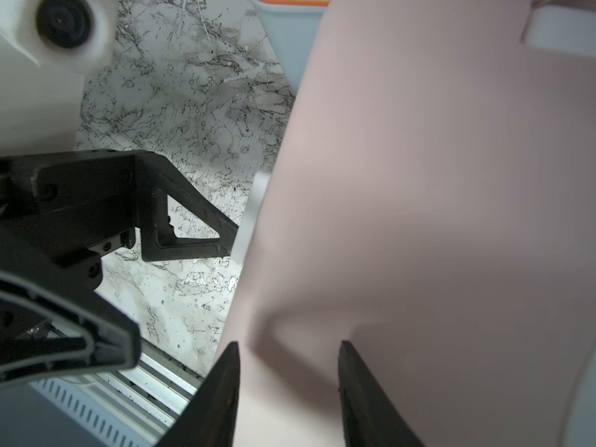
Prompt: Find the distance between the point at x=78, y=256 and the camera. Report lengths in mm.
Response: ~123 millimeters

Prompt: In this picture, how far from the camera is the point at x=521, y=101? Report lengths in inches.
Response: ~3.4 inches

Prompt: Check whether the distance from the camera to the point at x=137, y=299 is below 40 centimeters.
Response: yes

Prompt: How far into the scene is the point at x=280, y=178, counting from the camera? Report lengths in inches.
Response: ~4.0 inches

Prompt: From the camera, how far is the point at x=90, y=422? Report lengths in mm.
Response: ~313 millimeters

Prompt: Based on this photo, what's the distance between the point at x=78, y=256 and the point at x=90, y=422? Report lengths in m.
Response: ~0.327 meters

